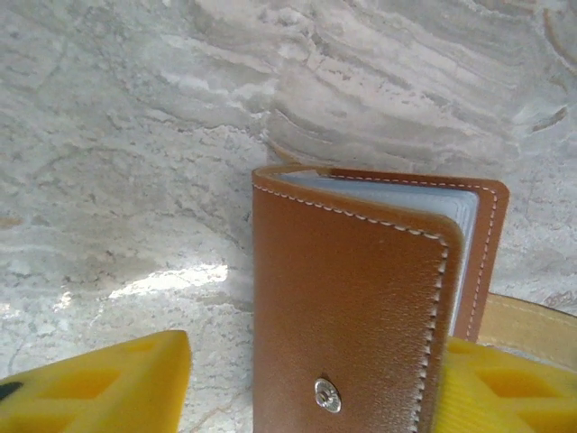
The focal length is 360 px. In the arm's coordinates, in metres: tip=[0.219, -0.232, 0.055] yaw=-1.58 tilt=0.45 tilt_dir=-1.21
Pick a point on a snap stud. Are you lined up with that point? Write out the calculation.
Snap stud: pixel (327, 394)
Where the gripper would land: (297, 350)
Offset right in the picture ≈ 0.005 m
Offset up in the picture ≈ -0.009 m
Picture right, in the arm's axes = (cos(yaw), sin(yaw)) = (cos(-1.58), sin(-1.58)) = (-0.009, -1.000)
Picture up, in the arm's axes = (-sin(yaw), cos(yaw)) = (1.000, -0.009)
Move = offset right × picture right + offset up × picture up = 0.005 × (-0.009, -1.000) + (-0.009) × (1.000, -0.009) = (-0.009, -0.005) m
Target = tip + move = (0.219, -0.232) + (-0.009, -0.005) = (0.210, -0.237) m
Distance to move = √((-0.009)² + (-0.005)²) = 0.010 m
Lined up (within 0.02 m)? 0.010 < 0.02, so yes
